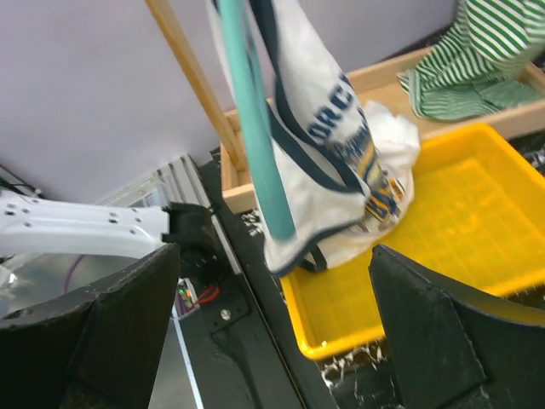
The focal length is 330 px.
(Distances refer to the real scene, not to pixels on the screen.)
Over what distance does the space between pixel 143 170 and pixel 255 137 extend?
25.00 inches

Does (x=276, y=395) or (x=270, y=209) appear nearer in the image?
(x=270, y=209)

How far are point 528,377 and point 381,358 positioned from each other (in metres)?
0.41

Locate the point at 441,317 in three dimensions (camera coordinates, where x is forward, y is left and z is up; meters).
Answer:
(0.083, -0.042, -0.028)

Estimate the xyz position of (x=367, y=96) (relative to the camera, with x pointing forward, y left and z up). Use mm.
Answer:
(694, -191, 233)

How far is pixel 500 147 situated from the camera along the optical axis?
0.48 m

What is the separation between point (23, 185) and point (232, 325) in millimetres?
491

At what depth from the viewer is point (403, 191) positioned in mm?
476

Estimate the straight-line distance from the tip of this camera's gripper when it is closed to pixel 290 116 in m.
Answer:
0.19

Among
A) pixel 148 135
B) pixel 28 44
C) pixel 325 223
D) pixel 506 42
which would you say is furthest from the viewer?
pixel 148 135

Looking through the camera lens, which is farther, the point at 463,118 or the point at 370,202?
the point at 463,118

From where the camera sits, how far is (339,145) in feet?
1.13

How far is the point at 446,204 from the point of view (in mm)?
513

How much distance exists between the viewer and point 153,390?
47.2 centimetres

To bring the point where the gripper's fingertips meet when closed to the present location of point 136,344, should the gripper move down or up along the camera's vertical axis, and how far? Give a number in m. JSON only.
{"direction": "down", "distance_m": 0.024}

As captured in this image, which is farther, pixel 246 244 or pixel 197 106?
pixel 197 106

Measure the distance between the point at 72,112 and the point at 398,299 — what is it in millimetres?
666

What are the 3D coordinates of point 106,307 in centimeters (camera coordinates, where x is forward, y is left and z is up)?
(8.6, 4.4, -2.6)

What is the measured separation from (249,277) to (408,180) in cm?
28.7

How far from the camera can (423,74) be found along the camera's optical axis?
2.143 ft

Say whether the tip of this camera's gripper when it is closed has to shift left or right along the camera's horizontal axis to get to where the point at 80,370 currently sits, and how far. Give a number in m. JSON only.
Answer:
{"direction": "left", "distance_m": 0.042}

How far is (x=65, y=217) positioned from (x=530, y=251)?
23.27 inches

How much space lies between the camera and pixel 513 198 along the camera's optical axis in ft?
1.58

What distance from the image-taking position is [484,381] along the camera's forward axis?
0.07m

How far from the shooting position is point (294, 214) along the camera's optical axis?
35.0cm

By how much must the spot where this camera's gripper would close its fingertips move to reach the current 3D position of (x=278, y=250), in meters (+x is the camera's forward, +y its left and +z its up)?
(0.231, -0.005, -0.028)

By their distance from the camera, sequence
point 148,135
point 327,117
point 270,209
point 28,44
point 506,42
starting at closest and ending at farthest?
point 270,209, point 327,117, point 506,42, point 28,44, point 148,135
